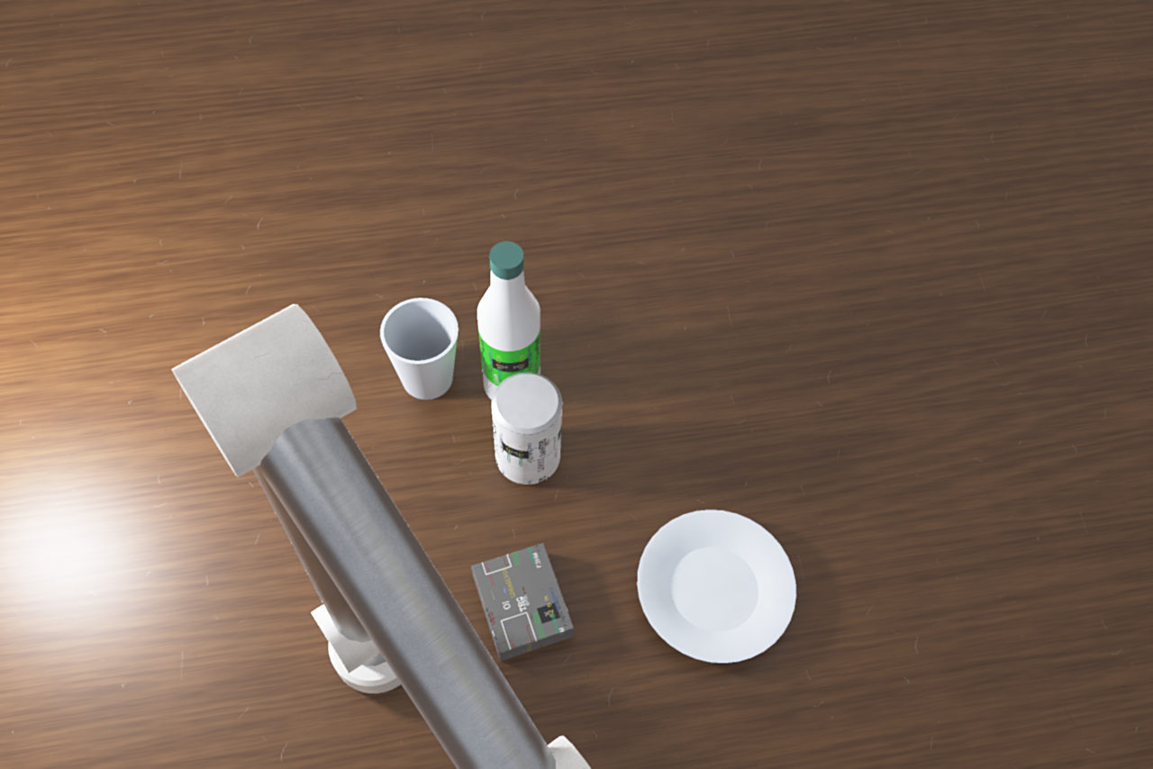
**the spot at x=225, y=328 further from lens than the box at x=522, y=601
(1) Yes
(2) No**
(1) Yes

**Which one is closer up, the bottle at x=508, y=320 or the spot at x=741, y=339?
(1) the spot at x=741, y=339
(2) the bottle at x=508, y=320**
(2) the bottle at x=508, y=320

**From where this photo was taken, how far away is the can at x=527, y=427?
(1) 1020 mm
(2) 573 mm
(3) 181 mm
(4) 322 mm**
(1) 1020 mm

**Estimate the distance between the camera and the plate at x=716, y=586.
(1) 562 mm
(2) 3923 mm
(3) 1074 mm
(4) 2052 mm**
(3) 1074 mm

**Which of the spot at x=317, y=586 or the spot at x=769, y=552 is the shorter distance from the camera?
(1) the spot at x=317, y=586
(2) the spot at x=769, y=552**
(1) the spot at x=317, y=586

